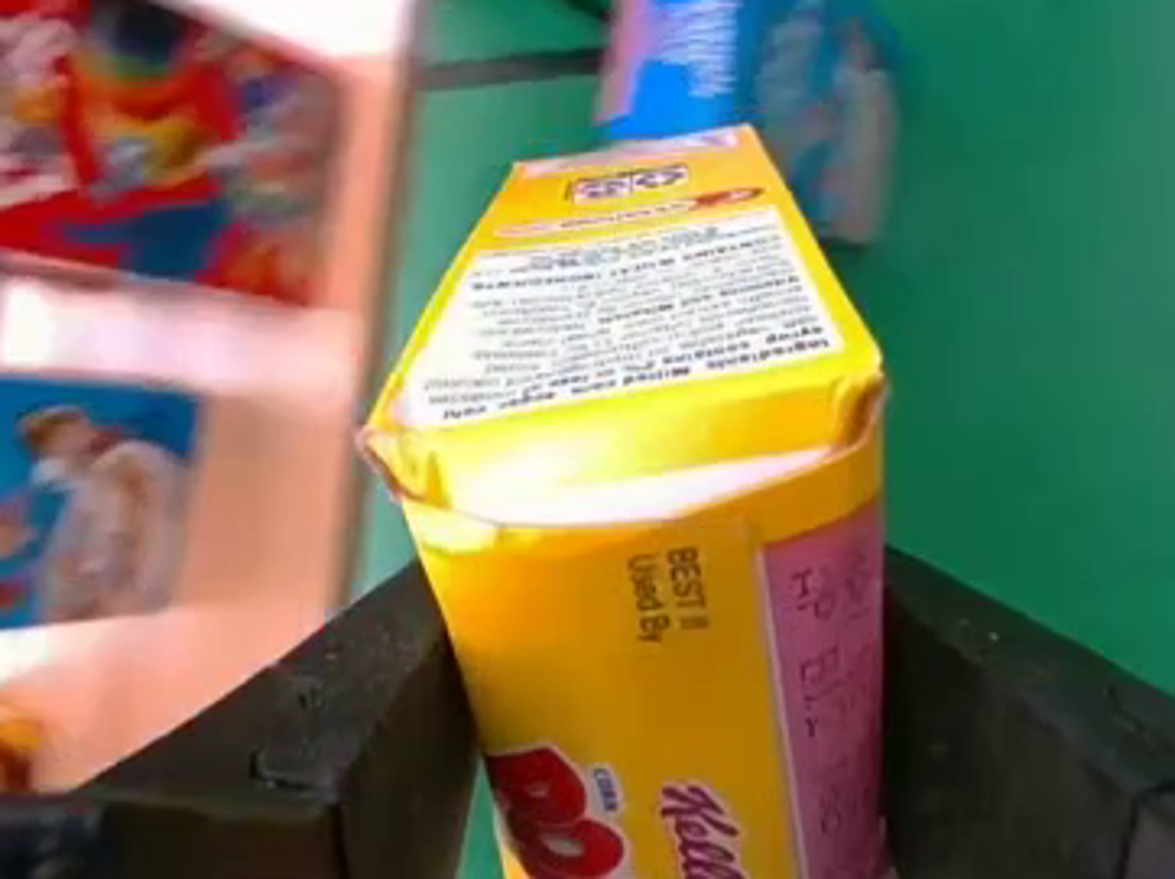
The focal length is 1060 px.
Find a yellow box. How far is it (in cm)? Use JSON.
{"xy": [657, 549], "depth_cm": 7.2}
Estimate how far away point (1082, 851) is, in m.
0.06
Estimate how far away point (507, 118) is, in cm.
46.8
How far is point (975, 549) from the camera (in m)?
0.35
